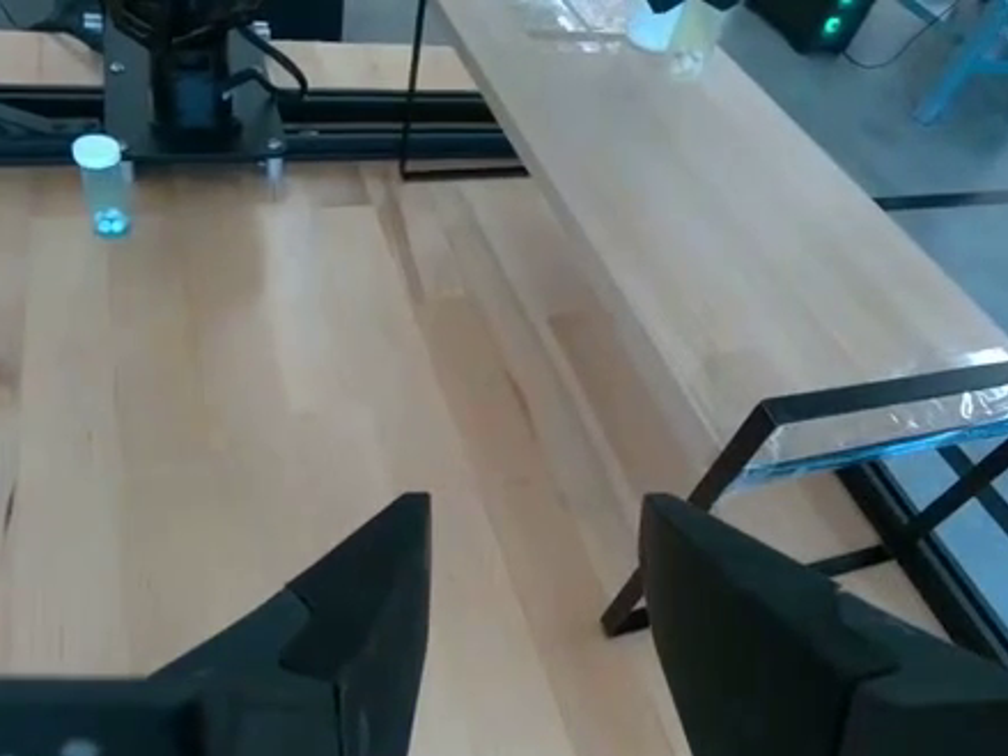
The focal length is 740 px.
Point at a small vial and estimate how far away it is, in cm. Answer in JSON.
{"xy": [95, 148], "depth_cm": 46.0}
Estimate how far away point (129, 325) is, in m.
0.46
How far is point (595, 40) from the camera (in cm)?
49.4
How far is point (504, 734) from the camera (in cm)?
34.4
